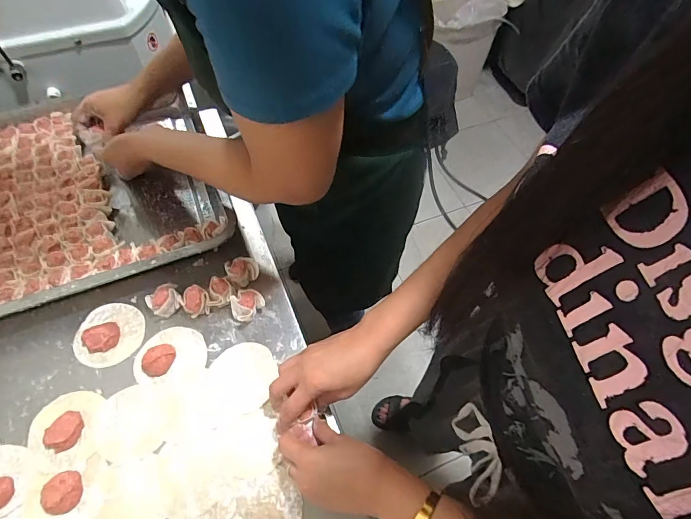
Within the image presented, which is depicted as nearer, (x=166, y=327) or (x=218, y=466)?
(x=218, y=466)

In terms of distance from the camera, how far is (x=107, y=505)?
16.12 inches

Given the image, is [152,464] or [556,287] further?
[152,464]

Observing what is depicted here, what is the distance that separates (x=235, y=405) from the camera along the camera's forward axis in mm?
466

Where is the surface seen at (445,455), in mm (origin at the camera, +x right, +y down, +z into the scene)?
(280, 549, 1120)

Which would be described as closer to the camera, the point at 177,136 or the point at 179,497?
the point at 179,497

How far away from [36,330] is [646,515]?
24.35 inches

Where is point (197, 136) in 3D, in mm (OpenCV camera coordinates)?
(-194, -161, 522)

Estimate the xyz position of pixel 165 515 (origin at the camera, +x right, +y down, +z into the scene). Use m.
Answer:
(-0.183, 0.260, 0.407)

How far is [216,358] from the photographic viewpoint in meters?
0.494

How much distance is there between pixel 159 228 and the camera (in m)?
0.601

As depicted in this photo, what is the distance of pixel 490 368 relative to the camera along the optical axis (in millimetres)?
347

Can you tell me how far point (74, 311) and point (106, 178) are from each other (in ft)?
0.737

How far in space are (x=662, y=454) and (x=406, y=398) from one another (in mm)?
1075

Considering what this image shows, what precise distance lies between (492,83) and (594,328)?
1922 mm

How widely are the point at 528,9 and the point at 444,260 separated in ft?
5.344

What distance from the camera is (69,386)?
473 mm

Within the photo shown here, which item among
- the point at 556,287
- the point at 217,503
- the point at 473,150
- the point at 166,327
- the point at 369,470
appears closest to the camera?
the point at 556,287

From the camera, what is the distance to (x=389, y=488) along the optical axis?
0.347 meters

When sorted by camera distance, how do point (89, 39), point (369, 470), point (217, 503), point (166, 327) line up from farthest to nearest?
point (89, 39)
point (166, 327)
point (217, 503)
point (369, 470)

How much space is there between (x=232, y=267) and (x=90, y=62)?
0.564 meters

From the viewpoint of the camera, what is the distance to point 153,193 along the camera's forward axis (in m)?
0.625

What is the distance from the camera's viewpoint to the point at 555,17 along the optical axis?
4.561 feet
